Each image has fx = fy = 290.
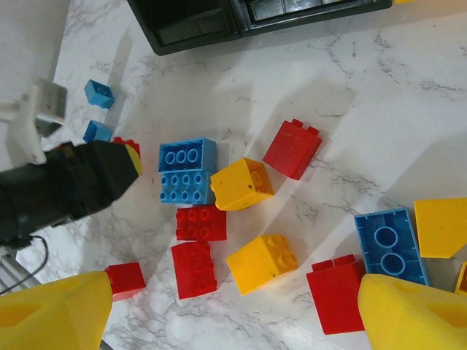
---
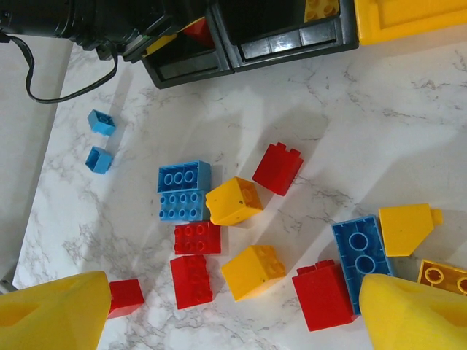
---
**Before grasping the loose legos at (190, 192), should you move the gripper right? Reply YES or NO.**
NO

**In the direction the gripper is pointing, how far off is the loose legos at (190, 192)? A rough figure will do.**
~20 cm

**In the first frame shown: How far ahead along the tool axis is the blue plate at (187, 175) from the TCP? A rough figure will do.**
~18 cm

